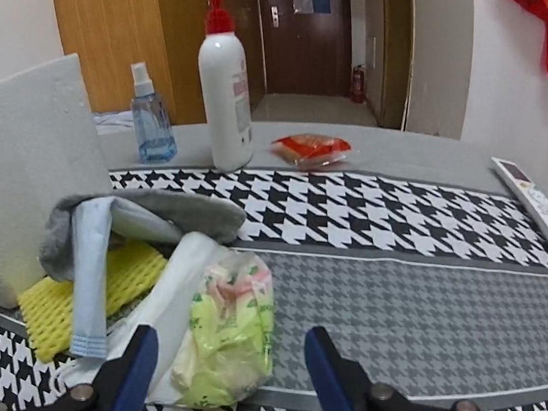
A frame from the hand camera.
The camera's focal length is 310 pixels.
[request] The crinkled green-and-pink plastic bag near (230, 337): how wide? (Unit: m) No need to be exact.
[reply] 0.04
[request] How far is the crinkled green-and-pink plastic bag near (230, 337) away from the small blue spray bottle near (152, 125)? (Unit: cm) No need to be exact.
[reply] 30
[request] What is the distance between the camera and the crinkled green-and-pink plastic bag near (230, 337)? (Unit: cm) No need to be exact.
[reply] 14
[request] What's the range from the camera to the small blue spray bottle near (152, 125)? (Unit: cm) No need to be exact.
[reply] 34
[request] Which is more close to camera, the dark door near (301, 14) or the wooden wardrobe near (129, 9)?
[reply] wooden wardrobe
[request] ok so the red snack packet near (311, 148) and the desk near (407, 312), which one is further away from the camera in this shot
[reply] red snack packet
